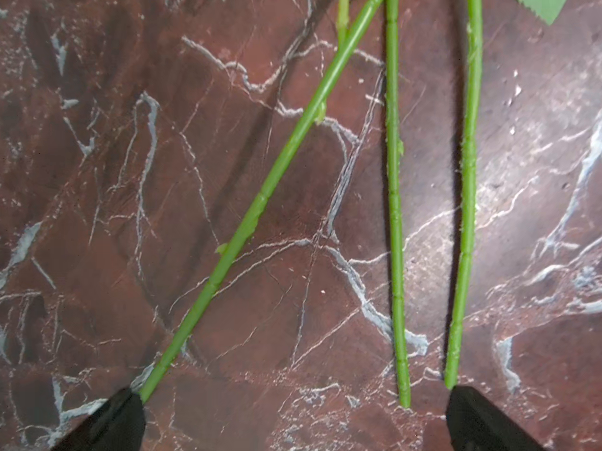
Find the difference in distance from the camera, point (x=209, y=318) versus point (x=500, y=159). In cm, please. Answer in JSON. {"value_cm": 3.9}
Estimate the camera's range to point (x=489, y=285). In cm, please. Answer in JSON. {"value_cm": 16.2}
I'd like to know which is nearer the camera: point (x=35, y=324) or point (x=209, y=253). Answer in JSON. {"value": "point (x=209, y=253)"}
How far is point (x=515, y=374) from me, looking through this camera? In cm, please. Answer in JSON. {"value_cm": 17.3}
